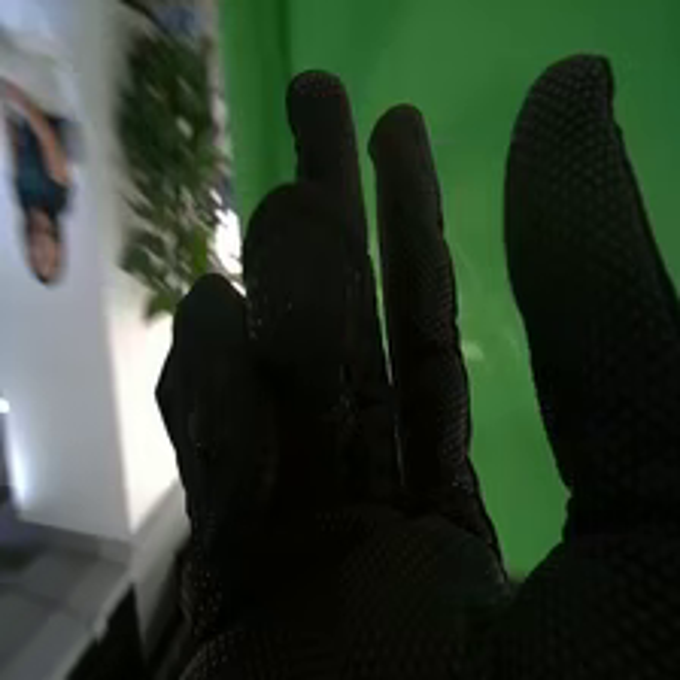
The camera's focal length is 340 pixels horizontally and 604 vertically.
Query: the depth at point (162, 538)?
Result: Relative to the camera, point (162, 538) sits at a depth of 2.84 m.
Query: Tell me: point (147, 302) or point (229, 62), which is nearer the camera?
Result: In this photo, of point (147, 302) and point (229, 62), the one closer to the camera is point (229, 62).
Query: Camera distance of point (4, 226)?
Result: The distance from the camera to point (4, 226) is 2.41 m.
Query: From this vantage point, how far off is point (25, 353)?
Result: The distance from the camera to point (25, 353) is 2.54 m.
Query: Depth reading at point (153, 122)?
Result: The depth of point (153, 122) is 2.58 m.
Query: I'd like to know the distance between point (147, 302) and point (4, 226).
Result: The Euclidean distance from point (147, 302) to point (4, 226) measures 0.93 m.
Query: Give me the direct distance from point (7, 481) to point (153, 122).
Result: The real-world distance between point (7, 481) and point (153, 122) is approximately 1.99 m.
